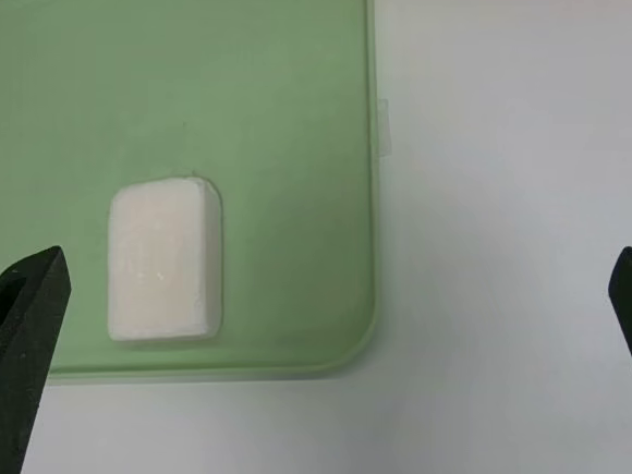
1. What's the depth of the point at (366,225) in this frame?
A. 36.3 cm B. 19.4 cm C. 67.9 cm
A
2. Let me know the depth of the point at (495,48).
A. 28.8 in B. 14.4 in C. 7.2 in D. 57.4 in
B
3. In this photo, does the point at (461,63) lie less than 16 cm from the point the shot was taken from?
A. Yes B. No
B
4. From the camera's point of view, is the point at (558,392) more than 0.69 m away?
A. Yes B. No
B
